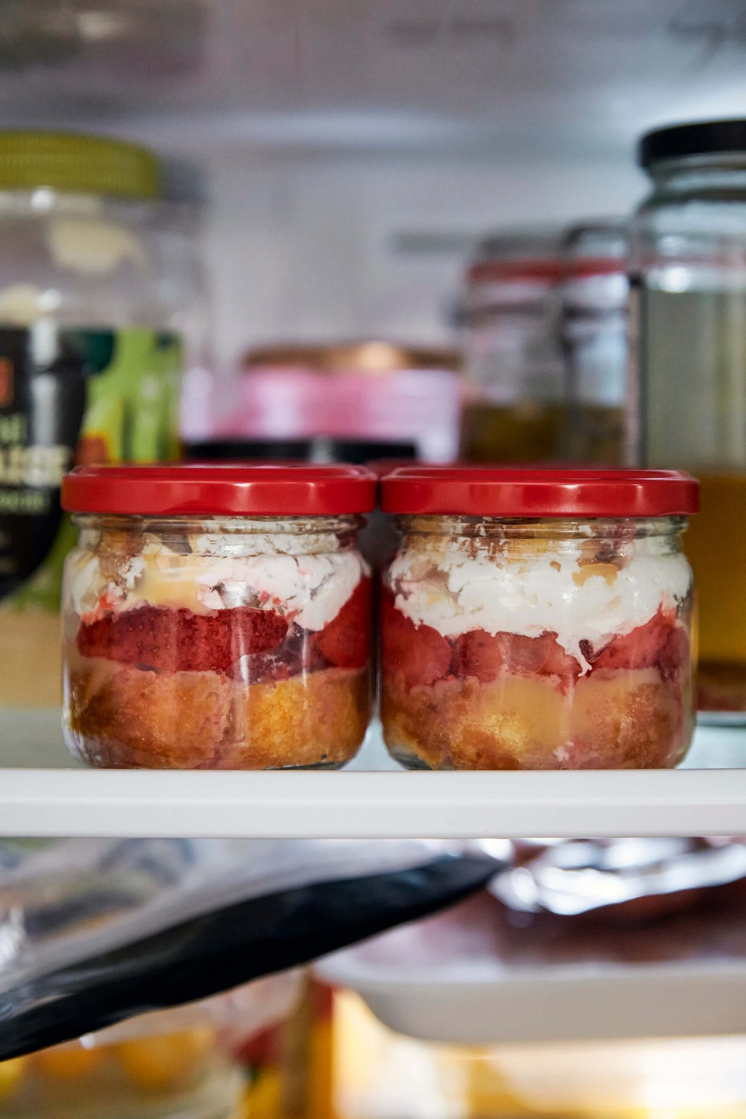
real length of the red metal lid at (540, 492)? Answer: 7.9 cm
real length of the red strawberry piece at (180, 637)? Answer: 5.2 cm
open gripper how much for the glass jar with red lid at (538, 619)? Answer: 7.8 cm
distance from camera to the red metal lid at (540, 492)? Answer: 40.9 cm
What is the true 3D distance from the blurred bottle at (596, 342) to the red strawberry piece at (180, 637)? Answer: 25.4 cm
